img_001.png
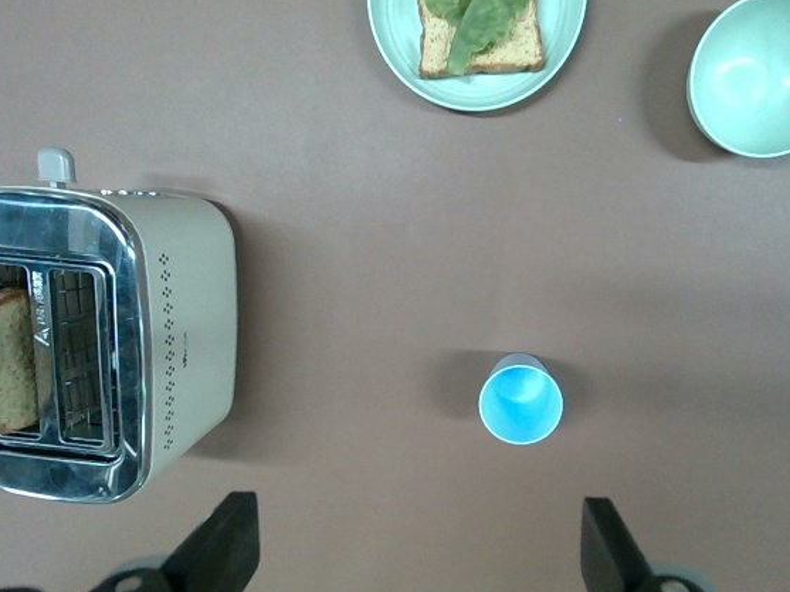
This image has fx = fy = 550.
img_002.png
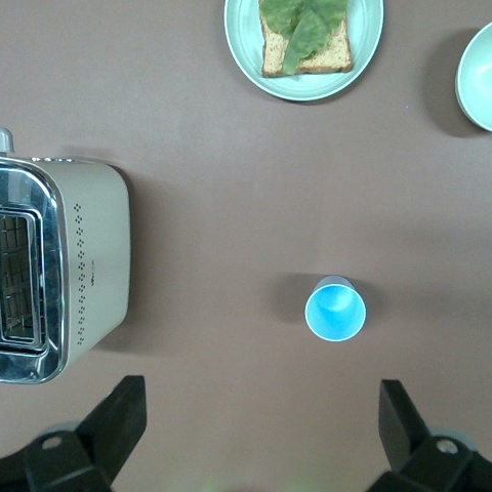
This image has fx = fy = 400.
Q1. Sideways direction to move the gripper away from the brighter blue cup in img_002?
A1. left

